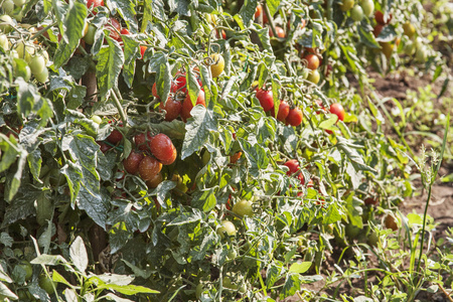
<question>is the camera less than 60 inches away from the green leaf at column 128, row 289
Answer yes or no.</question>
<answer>yes</answer>
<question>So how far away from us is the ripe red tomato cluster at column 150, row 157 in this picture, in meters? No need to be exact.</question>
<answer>roughly 1.17 meters</answer>
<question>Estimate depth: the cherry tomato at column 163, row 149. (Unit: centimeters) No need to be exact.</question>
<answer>roughly 114 centimeters</answer>
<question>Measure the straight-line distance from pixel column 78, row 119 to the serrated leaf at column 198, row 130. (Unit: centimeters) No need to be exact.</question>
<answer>roughly 17 centimeters</answer>
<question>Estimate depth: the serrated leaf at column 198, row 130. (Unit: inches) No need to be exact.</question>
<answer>roughly 44 inches</answer>
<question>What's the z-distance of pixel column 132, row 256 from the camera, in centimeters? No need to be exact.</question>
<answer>roughly 118 centimeters</answer>
